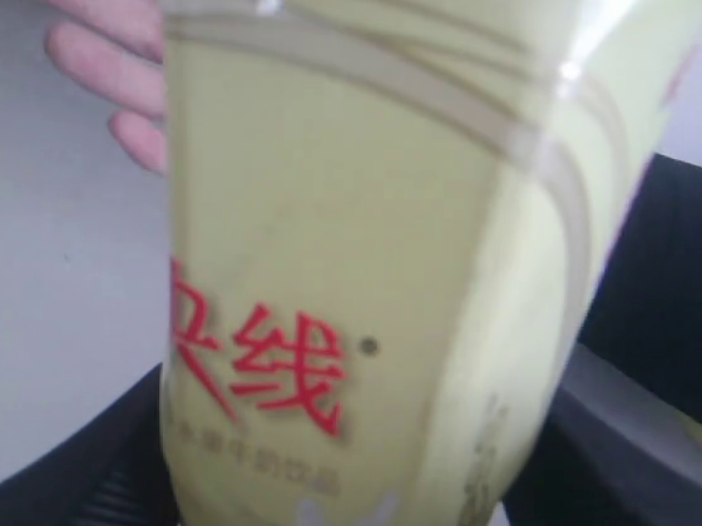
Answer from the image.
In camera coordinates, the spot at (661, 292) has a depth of 12 in.
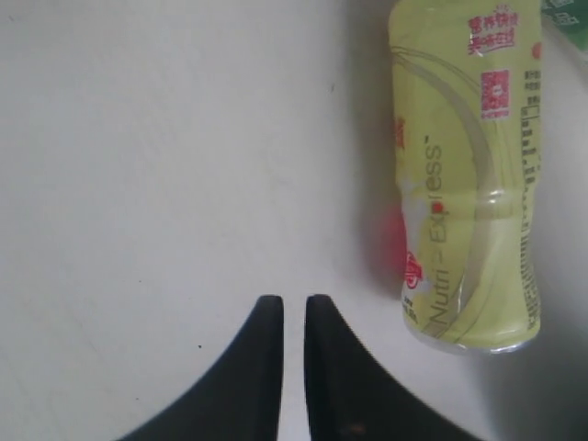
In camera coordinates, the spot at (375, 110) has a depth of 9 in.
